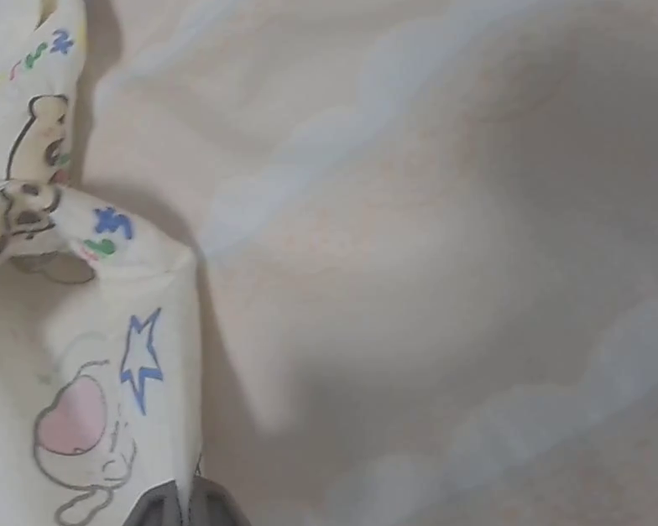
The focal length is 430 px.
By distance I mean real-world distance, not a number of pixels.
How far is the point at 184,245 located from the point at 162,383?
34 millimetres

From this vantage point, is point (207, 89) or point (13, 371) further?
point (207, 89)

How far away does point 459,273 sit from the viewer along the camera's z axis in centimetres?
8.6

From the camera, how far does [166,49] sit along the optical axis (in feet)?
0.419

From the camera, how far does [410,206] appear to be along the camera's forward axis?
91 mm

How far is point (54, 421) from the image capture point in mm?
92

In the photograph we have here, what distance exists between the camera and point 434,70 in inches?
3.69

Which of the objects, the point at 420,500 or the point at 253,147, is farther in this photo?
the point at 253,147

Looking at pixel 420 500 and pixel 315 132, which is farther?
pixel 315 132

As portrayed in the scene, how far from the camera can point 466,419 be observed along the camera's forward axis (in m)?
0.081

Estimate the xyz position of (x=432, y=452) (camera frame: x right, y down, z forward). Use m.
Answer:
(0.021, 0.035, 0.082)

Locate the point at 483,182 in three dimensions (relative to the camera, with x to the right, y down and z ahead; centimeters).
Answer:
(3.0, -1.5, 8.7)

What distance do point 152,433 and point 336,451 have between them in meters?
0.043

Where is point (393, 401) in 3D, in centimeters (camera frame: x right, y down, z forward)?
(1.3, 2.7, 8.6)

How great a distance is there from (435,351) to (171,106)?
99 mm

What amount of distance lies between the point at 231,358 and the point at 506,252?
0.063 metres

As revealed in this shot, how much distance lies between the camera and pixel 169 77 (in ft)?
0.407

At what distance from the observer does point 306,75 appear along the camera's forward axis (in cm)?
10.6

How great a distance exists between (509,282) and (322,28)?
7.5 centimetres

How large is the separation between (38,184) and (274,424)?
7.9 cm

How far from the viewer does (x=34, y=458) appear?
0.279 feet
